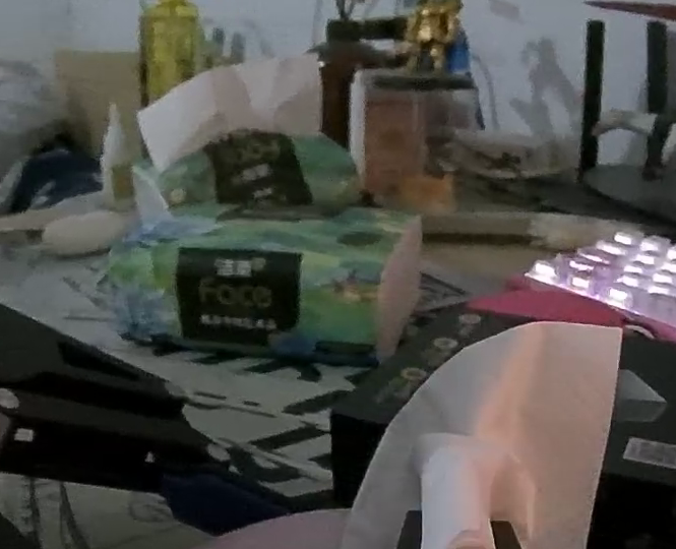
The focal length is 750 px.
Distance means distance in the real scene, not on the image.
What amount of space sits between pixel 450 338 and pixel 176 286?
0.134m

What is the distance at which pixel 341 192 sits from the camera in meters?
0.486

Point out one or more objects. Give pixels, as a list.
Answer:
- tissue [504, 425]

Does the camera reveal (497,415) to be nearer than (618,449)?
Yes

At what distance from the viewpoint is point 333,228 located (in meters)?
0.360

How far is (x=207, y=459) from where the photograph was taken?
199 mm

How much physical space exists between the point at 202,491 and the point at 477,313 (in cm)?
14.6

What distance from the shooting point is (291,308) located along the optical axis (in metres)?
0.332

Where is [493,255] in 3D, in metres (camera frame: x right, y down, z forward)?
(0.100, -0.013, 0.486)

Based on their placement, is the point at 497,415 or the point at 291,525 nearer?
the point at 497,415

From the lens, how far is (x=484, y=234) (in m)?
0.529

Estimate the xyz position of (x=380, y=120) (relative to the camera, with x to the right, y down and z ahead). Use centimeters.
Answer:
(3.1, -12.0, 58.6)

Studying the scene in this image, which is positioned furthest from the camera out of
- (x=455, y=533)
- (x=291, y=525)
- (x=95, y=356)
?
(x=95, y=356)

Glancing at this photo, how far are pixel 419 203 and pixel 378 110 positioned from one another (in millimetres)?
80

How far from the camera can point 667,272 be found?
0.382 metres

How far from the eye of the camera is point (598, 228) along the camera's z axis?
0.500 m

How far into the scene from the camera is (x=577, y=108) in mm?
768

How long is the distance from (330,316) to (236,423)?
0.063 meters
